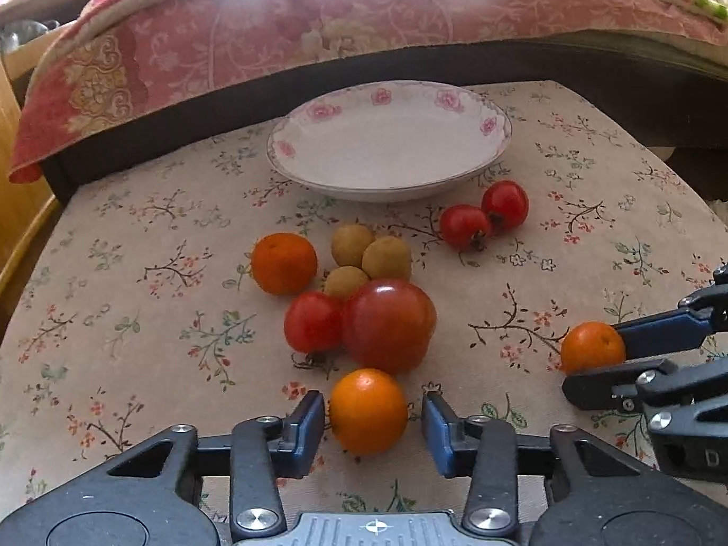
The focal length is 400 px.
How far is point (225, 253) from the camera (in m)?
0.247
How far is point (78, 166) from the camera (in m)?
0.332
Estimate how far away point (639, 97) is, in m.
0.408
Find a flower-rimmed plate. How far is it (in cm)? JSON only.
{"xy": [393, 141], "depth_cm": 30.1}
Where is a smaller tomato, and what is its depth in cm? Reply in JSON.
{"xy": [313, 315], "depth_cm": 17.7}
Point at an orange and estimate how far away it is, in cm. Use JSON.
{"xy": [366, 403], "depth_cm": 14.5}
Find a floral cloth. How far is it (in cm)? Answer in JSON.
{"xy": [143, 324], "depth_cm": 21.4}
